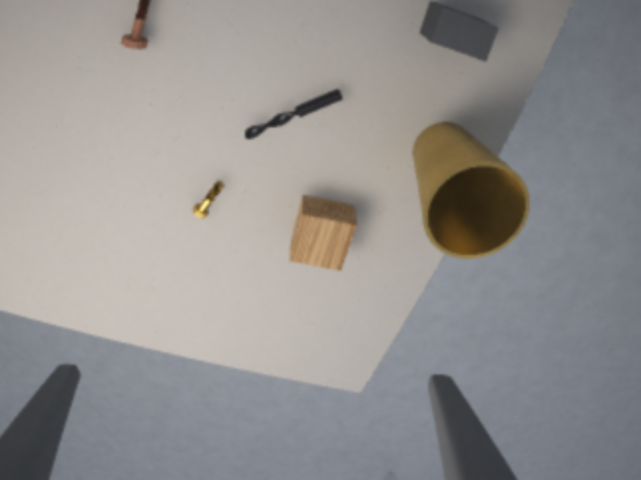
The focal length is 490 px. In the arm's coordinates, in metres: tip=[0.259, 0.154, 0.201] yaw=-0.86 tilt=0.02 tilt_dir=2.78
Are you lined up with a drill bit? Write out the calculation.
Drill bit: pixel (299, 112)
Spot straight below the gripper: (283, 93)
Error right in the picture ≈ 0.012 m
Error up in the picture ≈ -0.012 m
Picture right, in the arm's axes = (cos(yaw), sin(yaw)) = (cos(-0.86), sin(-0.86)) = (0.652, -0.758)
Picture up, in the arm's axes = (-sin(yaw), cos(yaw)) = (0.758, 0.652)
Move = error right × picture right + error up × picture up = 0.012 × (0.652, -0.758) + (-0.012) × (0.758, 0.652) = (-0.001, -0.017) m
Target = tip + move = (0.259, 0.154) + (-0.001, -0.017) = (0.258, 0.137) m
Length of the move = √((-0.001)² + (-0.017)²) = 0.017 m
Lined up (within 0.02 m)? 0.017 < 0.02, so yes
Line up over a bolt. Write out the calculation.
Bolt: pixel (208, 200)
Spot straight below the gripper: (283, 93)
Error right in the picture ≈ -0.059 m
Error up in the picture ≈ -0.087 m
Picture right, in the arm's axes = (cos(yaw), sin(yaw)) = (cos(-0.86), sin(-0.86)) = (0.652, -0.758)
Picture up, in the arm's axes = (-sin(yaw), cos(yaw)) = (0.758, 0.652)
Move = error right × picture right + error up × picture up = -0.059 × (0.652, -0.758) + (-0.087) × (0.758, 0.652) = (-0.104, -0.012) m
Target = tip + move = (0.259, 0.154) + (-0.104, -0.012) = (0.155, 0.142) m
Length of the move = √((-0.104)² + (-0.012)²) = 0.105 m
Lined up before moving (within 0.02 m)? 0.105 ≥ 0.02, so no
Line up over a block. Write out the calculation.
Block: pixel (323, 234)
Spot straight below the gripper: (283, 93)
Error right in the picture ≈ 0.035 m
Error up in the picture ≈ -0.102 m
Picture right, in the arm's axes = (cos(yaw), sin(yaw)) = (cos(-0.86), sin(-0.86)) = (0.652, -0.758)
Picture up, in the arm's axes = (-sin(yaw), cos(yaw)) = (0.758, 0.652)
Move = error right × picture right + error up × picture up = 0.035 × (0.652, -0.758) + (-0.102) × (0.758, 0.652) = (-0.054, -0.093) m
Target = tip + move = (0.259, 0.154) + (-0.054, -0.093) = (0.205, 0.061) m
Length of the move = √((-0.054)² + (-0.093)²) = 0.108 m
Lined up before moving (within 0.02 m)? 0.108 ≥ 0.02, so no
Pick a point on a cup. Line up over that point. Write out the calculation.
Cup: pixel (470, 198)
Spot straight below the gripper: (283, 93)
Error right in the picture ≈ 0.144 m
Error up in the picture ≈ -0.059 m
Picture right, in the arm's axes = (cos(yaw), sin(yaw)) = (cos(-0.86), sin(-0.86)) = (0.652, -0.758)
Picture up, in the arm's axes = (-sin(yaw), cos(yaw)) = (0.758, 0.652)
Move = error right × picture right + error up × picture up = 0.144 × (0.652, -0.758) + (-0.059) × (0.758, 0.652) = (0.049, -0.148) m
Target = tip + move = (0.259, 0.154) + (0.049, -0.148) = (0.308, 0.006) m
Length of the move = √(0.049² + (-0.148)²) = 0.156 m
Lined up before moving (within 0.02 m)? 0.156 ≥ 0.02, so no
